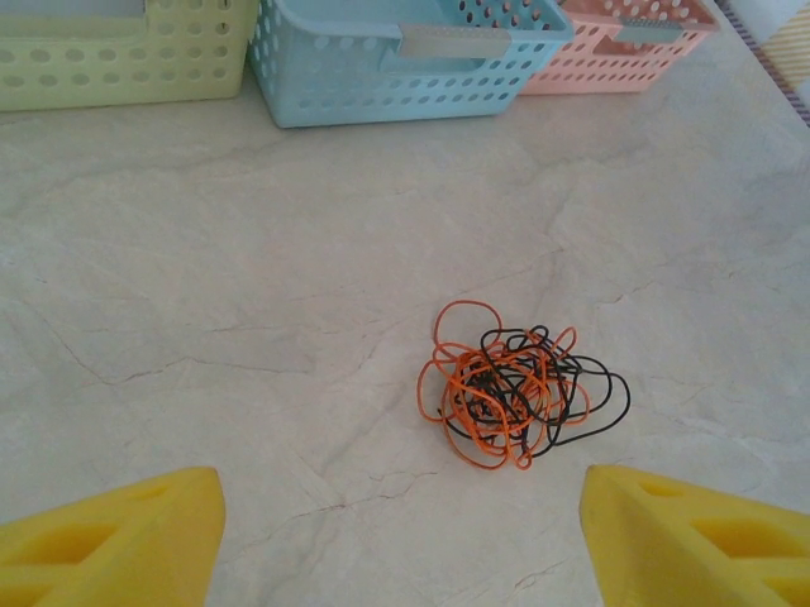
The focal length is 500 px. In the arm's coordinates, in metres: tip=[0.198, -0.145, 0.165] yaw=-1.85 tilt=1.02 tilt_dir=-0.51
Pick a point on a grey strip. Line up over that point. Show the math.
Grey strip: pixel (423, 41)
Going straight down, the gripper lands at: (279, 548)
Gap right in the image ~ 0.038 m
Gap up in the image ~ 0.253 m
Image right, in the arm's axes = (cos(yaw), sin(yaw)) = (cos(-1.85), sin(-1.85)) = (-0.276, -0.961)
Image up, in the arm's axes = (-sin(yaw), cos(yaw)) = (0.961, -0.276)
Move = gap right * image right + gap up * image up = 0.038 * (-0.276, -0.961) + 0.253 * (0.961, -0.276) = (0.233, -0.106) m
Target = tip + move = (0.198, -0.145) + (0.233, -0.106) = (0.431, -0.251) m
Length of the move = sqrt(0.233**2 + (-0.106)**2) = 0.256 m
Already lined up (within 0.02 m)? 0.256 >= 0.02, so no
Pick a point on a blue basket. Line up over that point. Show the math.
Blue basket: pixel (336, 62)
Going straight down, the gripper lands at: (279, 548)
Gap right in the image ~ -0.006 m, after correcting for the viewing angle (in raw pixels, the point is right of the landing spot)
Gap up in the image ~ 0.244 m
Image right, in the arm's axes = (cos(yaw), sin(yaw)) = (cos(-1.85), sin(-1.85)) = (-0.276, -0.961)
Image up, in the arm's axes = (-sin(yaw), cos(yaw)) = (0.961, -0.276)
Move = gap right * image right + gap up * image up = -0.006 * (-0.276, -0.961) + 0.244 * (0.961, -0.276) = (0.236, -0.062) m
Target = tip + move = (0.198, -0.145) + (0.236, -0.062) = (0.434, -0.207) m
Length of the move = sqrt(0.236**2 + (-0.062)**2) = 0.244 m
Already lined up (within 0.02 m)? 0.244 >= 0.02, so no
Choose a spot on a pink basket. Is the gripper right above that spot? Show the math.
Pink basket: pixel (628, 41)
Going straight down, the gripper lands at: (279, 548)
Gap right in the image ~ 0.222 m
Gap up in the image ~ 0.364 m
Image right, in the arm's axes = (cos(yaw), sin(yaw)) = (cos(-1.85), sin(-1.85)) = (-0.276, -0.961)
Image up, in the arm's axes = (-sin(yaw), cos(yaw)) = (0.961, -0.276)
Move = gap right * image right + gap up * image up = 0.222 * (-0.276, -0.961) + 0.364 * (0.961, -0.276) = (0.289, -0.314) m
Target = tip + move = (0.198, -0.145) + (0.289, -0.314) = (0.487, -0.459) m
Length of the move = sqrt(0.289**2 + (-0.314)**2) = 0.427 m
Lined up (within 0.02 m)? 0.427 >= 0.02, so no
